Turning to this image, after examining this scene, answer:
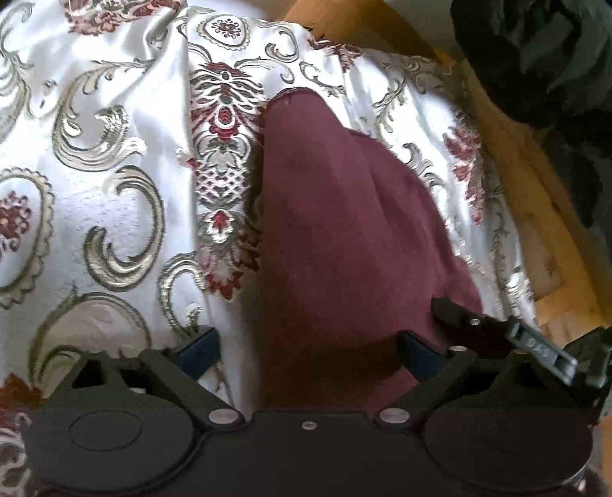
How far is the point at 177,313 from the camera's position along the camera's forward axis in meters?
0.139

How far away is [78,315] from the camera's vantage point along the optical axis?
10.5cm

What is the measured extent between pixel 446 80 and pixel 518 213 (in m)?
0.268

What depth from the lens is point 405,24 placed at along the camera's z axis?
14.30 inches

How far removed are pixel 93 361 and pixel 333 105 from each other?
283 mm

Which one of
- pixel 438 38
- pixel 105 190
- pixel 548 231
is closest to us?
pixel 105 190

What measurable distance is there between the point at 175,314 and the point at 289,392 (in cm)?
7.2

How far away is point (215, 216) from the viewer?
176 millimetres

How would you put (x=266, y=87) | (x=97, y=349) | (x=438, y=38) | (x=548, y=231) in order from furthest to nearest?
(x=438, y=38) > (x=548, y=231) > (x=266, y=87) > (x=97, y=349)

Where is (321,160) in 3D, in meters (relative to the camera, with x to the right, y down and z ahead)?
(0.009, -0.052, 0.166)

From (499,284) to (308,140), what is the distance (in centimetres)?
37.3

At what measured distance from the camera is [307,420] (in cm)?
5.9

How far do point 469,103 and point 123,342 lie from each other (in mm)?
518

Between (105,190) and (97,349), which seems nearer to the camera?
(97,349)

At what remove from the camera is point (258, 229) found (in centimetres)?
19.3

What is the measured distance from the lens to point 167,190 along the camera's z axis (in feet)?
0.496

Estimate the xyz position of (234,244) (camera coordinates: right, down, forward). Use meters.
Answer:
(-0.046, -0.003, 0.182)

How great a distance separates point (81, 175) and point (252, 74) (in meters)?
0.173

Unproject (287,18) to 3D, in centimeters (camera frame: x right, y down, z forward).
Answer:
(-2.7, -32.6, 31.5)

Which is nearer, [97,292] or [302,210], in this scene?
[97,292]

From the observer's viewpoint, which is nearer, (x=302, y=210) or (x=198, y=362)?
(x=198, y=362)

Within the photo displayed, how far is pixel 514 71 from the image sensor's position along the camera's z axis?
8.67 inches

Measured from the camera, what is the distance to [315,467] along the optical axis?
4.3 centimetres
